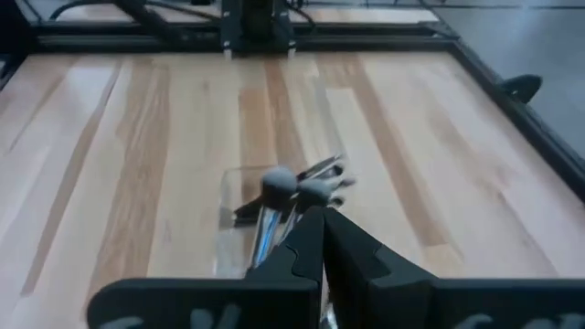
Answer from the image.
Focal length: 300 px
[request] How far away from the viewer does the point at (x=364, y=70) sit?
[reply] 0.492 m
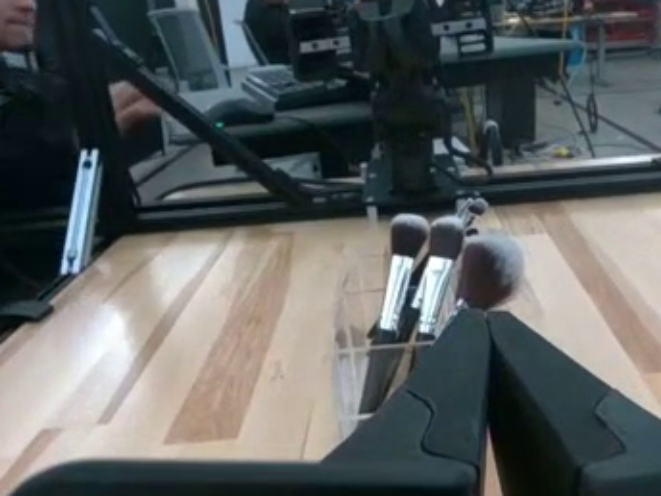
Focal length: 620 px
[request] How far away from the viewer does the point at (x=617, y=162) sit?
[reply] 0.780 m
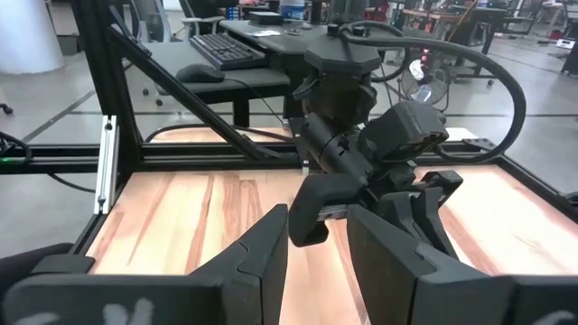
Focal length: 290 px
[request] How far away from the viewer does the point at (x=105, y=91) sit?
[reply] 0.427 m
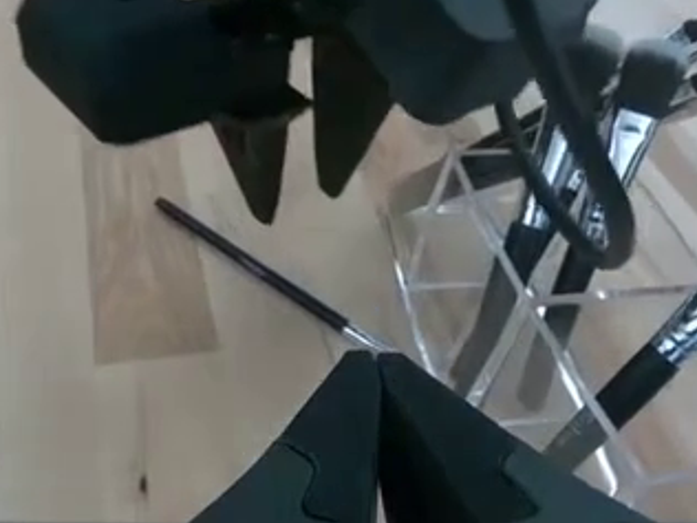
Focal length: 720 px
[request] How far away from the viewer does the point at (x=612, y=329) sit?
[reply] 0.315 m
